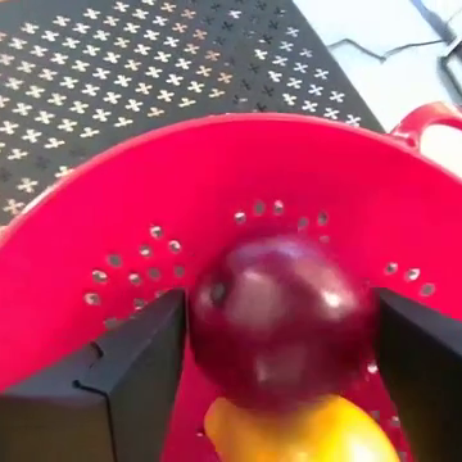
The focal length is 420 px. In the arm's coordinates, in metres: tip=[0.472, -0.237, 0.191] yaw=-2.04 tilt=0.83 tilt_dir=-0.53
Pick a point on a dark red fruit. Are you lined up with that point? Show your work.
Dark red fruit: at (284, 322)
Going straight down, the gripper lands at: (285, 303)
Gap right in the image ≈ -0.003 m
Gap up in the image ≈ -0.008 m
Image right, in the arm's axes = (cos(yaw), sin(yaw)) = (cos(-2.04), sin(-2.04)) = (-0.452, -0.892)
Image up, in the arm's axes = (-sin(yaw), cos(yaw)) = (0.892, -0.452)
Move = gap right × image right + gap up × image up = -0.003 × (-0.452, -0.892) + (-0.008) × (0.892, -0.452) = (-0.006, 0.006) m
Target = tip + move = (0.472, -0.237) + (-0.006, 0.006) = (0.466, -0.231) m
Length of the move = √((-0.006)² + 0.006²) = 0.008 m
Lined up (within 0.02 m)? 0.008 < 0.02, so yes
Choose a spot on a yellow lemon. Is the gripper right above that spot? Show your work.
Yellow lemon: at (294, 434)
Going straight down, the gripper lands at: (285, 303)
Gap right in the image ≈ 0.003 m
Gap up in the image ≈ -0.031 m
Image right, in the arm's axes = (cos(yaw), sin(yaw)) = (cos(-2.04), sin(-2.04)) = (-0.452, -0.892)
Image up, in the arm's axes = (-sin(yaw), cos(yaw)) = (0.892, -0.452)
Move = gap right × image right + gap up × image up = 0.003 × (-0.452, -0.892) + (-0.031) × (0.892, -0.452) = (-0.029, 0.011) m
Target = tip + move = (0.472, -0.237) + (-0.029, 0.011) = (0.443, -0.226) m
Length of the move = √((-0.029)² + 0.011²) = 0.031 m
Lined up (within 0.02 m)? 0.031 ≥ 0.02, so no
